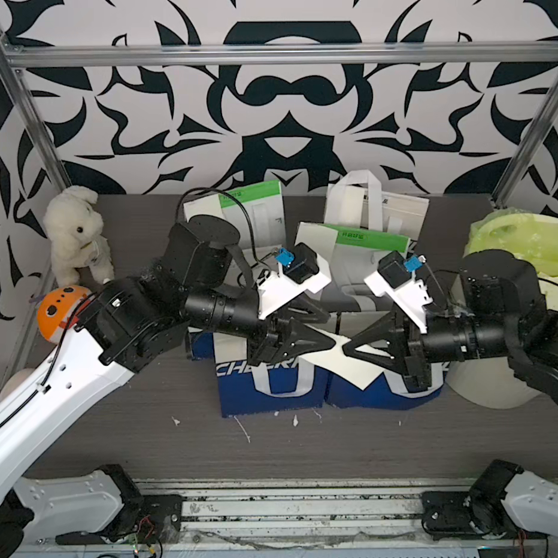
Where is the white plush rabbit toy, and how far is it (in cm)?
(75, 226), 92.9 cm
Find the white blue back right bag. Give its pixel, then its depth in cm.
(355, 199), 89.4 cm
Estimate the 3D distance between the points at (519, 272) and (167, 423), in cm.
67.6
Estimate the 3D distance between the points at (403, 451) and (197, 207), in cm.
59.3
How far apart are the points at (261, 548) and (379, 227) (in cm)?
57.5
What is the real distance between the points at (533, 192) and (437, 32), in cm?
48.9
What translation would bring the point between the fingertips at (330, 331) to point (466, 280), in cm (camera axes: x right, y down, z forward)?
13.0, -7.1, -9.0
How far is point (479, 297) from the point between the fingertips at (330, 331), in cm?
17.8
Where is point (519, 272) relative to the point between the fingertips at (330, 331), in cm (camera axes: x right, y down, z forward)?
16.8, -8.2, -12.0
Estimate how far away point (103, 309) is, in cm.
43.9
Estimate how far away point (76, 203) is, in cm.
95.6
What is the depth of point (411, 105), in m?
1.08
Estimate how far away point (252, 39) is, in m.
0.96
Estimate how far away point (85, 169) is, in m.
1.22
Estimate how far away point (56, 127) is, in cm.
111.2
